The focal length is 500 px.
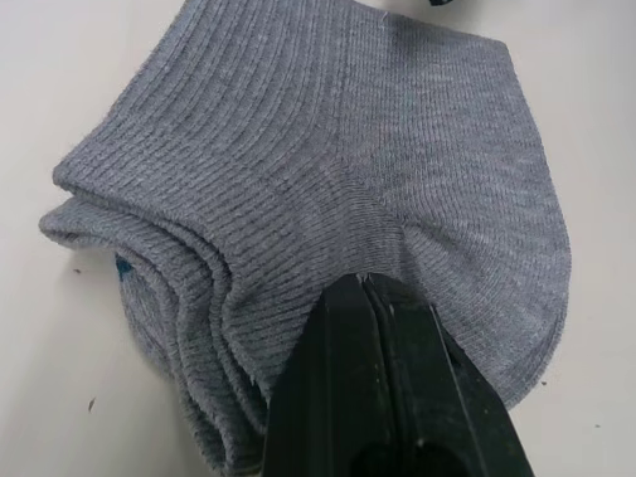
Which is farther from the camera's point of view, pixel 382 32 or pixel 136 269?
pixel 382 32

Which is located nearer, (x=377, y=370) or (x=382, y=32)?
(x=377, y=370)

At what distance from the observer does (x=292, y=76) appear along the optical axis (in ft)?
0.378

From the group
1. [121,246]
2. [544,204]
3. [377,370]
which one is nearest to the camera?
[377,370]

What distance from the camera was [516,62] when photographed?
152mm

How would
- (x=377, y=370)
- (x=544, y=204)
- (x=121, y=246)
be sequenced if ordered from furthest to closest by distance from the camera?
1. (x=544, y=204)
2. (x=121, y=246)
3. (x=377, y=370)

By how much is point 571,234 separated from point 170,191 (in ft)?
0.315

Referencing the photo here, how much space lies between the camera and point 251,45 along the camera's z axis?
4.47 inches

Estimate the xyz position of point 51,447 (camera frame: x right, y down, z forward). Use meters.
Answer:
(-0.055, 0.043, 0.100)

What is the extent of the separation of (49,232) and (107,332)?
3.0 cm

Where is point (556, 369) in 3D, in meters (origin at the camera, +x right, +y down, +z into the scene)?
(0.052, 0.028, 0.106)

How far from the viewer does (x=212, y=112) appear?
4.00 inches

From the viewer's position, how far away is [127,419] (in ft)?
0.333

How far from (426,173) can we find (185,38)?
60mm

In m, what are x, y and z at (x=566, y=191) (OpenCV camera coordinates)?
(0.065, -0.012, 0.129)

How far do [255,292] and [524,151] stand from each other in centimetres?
7.9

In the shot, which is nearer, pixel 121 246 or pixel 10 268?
pixel 121 246

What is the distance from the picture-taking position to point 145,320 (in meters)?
0.092

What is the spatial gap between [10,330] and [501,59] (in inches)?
5.74

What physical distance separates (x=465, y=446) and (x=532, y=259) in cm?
5.9

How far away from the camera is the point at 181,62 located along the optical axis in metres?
0.103

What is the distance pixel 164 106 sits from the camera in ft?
0.319

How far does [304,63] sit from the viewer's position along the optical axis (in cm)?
11.9
